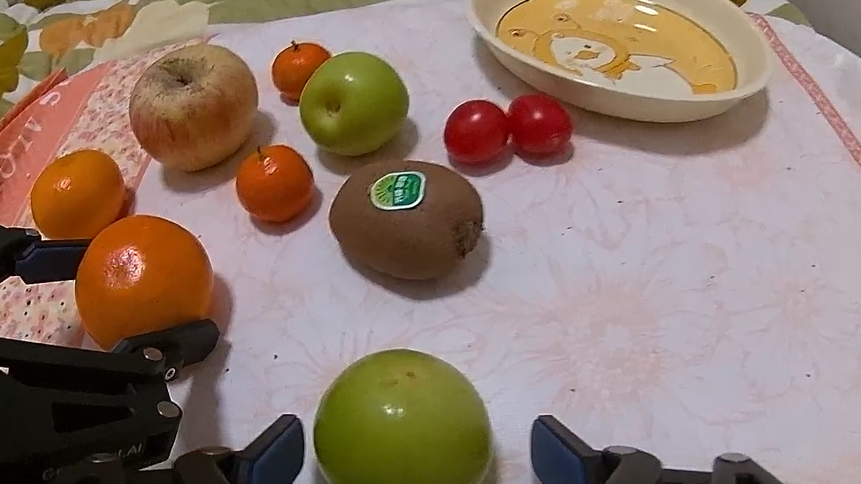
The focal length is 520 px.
Query: Under the convention that brightness falls off with distance from the lens in a depth image, which object shows up more dimly, the kiwi at (x=419, y=225) or the green apple at (x=399, y=428)?
Result: the kiwi
Query: Does the green apple at (x=399, y=428) fail to be nearer the lens than the kiwi at (x=419, y=225)?
Result: no
Query: Viewed in portrait after a clockwise quarter-turn, does the cream plate at (x=612, y=37) lie toward the top or bottom?
Result: bottom
